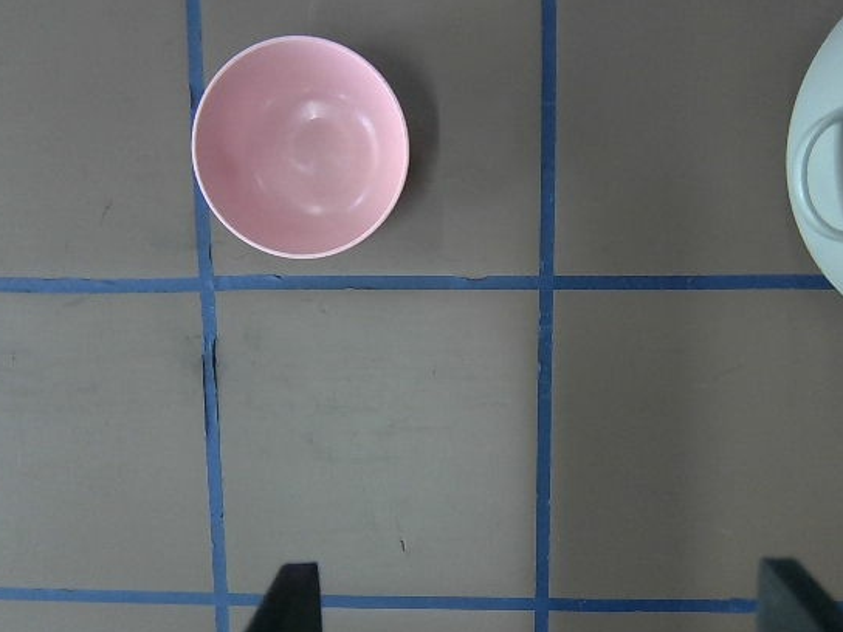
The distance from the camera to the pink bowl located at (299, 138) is 19.0 in.
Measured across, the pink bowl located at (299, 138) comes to 5.2 in.
